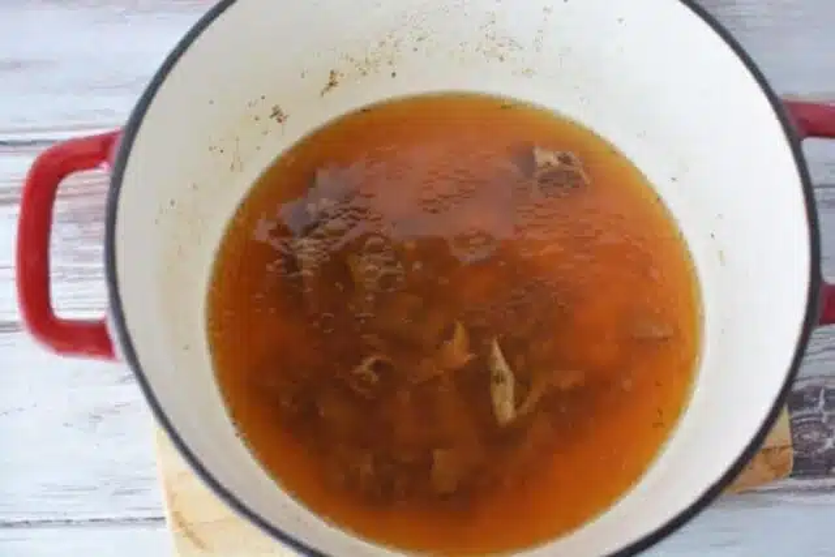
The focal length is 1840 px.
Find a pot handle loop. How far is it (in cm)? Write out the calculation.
Position in the image: (39, 247)
Endpoints: (55, 351), (60, 142)
Span in pixels = √((60 - 55)² + (351 - 142)²) = 209 px
Actual span ≈ 8.1 cm
Distance = focal length · actual span / span in pixels = 1840 · 8.1 / 209 = 71.3 cm
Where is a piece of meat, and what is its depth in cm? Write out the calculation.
Position in the image: (501, 385)
Endpoints: (493, 339), (506, 424)
Span in pixels = √((506 - 493)² + (424 - 339)²) = 86 px
Actual span ≈ 3.7 cm
Distance = focal length · actual span / span in pixels = 1840 · 3.7 / 86 = 79.2 cm
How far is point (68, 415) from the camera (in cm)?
81.5
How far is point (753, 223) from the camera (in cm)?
78.9
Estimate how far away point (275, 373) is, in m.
0.802
